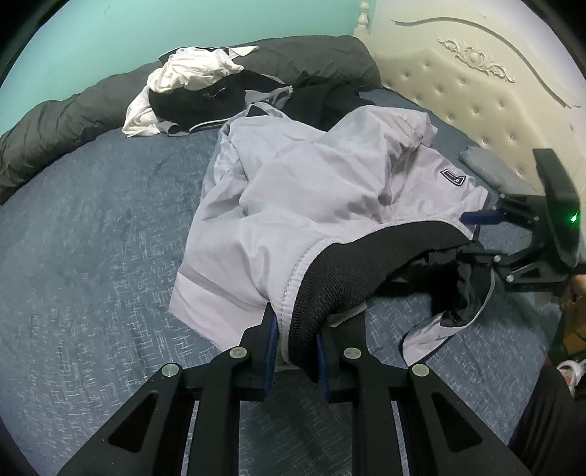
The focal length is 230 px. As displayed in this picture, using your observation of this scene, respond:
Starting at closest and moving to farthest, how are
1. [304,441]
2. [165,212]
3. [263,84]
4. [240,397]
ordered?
[240,397]
[304,441]
[165,212]
[263,84]

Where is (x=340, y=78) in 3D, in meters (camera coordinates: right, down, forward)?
(0.205, -0.725, 0.732)

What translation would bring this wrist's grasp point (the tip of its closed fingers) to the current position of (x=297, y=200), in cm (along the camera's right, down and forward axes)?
(0.5, -7.5, 5.1)

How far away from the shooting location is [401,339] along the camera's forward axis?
0.752 feet

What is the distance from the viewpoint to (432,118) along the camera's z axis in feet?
2.347

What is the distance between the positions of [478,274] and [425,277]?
0.066 metres

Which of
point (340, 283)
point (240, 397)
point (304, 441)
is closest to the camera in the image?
point (240, 397)

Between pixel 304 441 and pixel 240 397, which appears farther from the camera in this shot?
pixel 304 441

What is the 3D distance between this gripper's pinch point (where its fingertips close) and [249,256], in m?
0.040

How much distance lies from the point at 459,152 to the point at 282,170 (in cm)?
75.8

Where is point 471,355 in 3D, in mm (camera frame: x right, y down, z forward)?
(246, 145, 207)

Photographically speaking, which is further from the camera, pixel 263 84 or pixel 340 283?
pixel 263 84

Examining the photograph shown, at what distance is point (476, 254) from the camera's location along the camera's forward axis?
0.181 metres

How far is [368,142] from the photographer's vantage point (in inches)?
8.21

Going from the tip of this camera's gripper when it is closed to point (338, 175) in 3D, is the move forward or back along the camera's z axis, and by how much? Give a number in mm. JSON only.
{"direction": "forward", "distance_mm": 63}

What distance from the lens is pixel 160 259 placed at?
10.01 inches

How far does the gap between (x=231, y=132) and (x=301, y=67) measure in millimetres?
659

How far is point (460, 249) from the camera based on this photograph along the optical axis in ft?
0.642

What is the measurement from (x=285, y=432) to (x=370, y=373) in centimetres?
15.4

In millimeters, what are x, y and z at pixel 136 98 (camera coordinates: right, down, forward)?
(-464, -452, 431)

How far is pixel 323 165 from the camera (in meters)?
0.196

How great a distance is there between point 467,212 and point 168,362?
15.28 inches

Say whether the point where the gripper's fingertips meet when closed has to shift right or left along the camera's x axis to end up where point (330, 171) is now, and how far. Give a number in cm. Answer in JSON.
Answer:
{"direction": "right", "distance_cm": 3.5}

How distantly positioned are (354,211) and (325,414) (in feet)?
0.621

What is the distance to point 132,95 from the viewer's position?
45.5 centimetres

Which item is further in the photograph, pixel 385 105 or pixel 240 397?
pixel 385 105

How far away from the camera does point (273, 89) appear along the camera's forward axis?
0.655m
